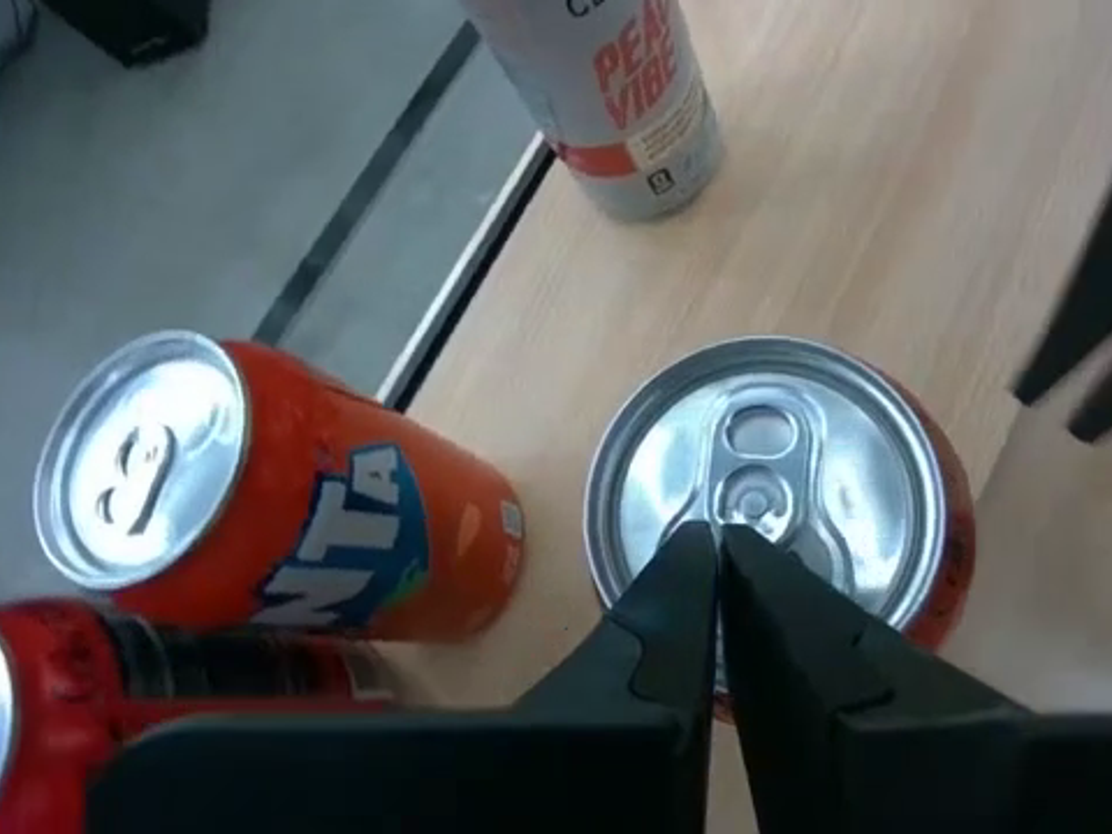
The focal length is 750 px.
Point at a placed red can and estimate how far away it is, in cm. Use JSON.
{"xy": [253, 499], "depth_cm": 14.7}
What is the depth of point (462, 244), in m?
1.453
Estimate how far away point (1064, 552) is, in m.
0.247
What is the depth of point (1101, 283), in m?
0.085
